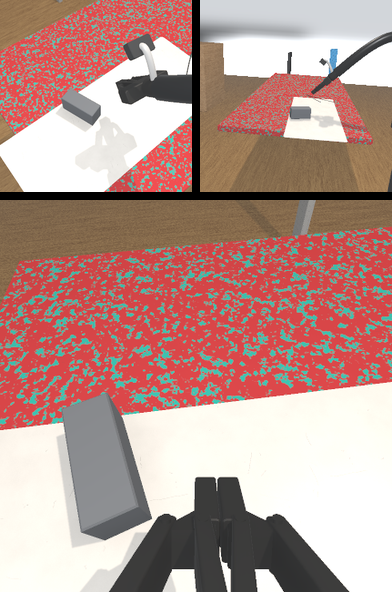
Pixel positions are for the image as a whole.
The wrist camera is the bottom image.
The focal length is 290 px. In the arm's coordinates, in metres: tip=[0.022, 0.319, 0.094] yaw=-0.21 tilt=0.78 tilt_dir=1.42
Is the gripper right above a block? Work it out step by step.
Block: pixel (103, 469)
Where the gripper would land if lowered vertically: (216, 526)
Error right in the picture ~ -0.086 m
Error up in the picture ~ 0.032 m
Picture right, in the arm's axes = (cos(yaw), sin(yaw)) = (cos(-0.21), sin(-0.21)) = (0.978, -0.208)
Picture up, in the arm's axes = (-sin(yaw), cos(yaw)) = (0.208, 0.978)
Move = error right * picture right + error up * picture up = -0.086 * (0.978, -0.208) + 0.032 * (0.208, 0.978) = (-0.077, 0.049) m
Goal = tip + move = (0.022, 0.319) + (-0.077, 0.049) = (-0.055, 0.368) m
Length of the move = sqrt((-0.077)**2 + 0.049**2) = 0.091 m
Lined up (within 0.02 m)? 0.091 >= 0.02, so no
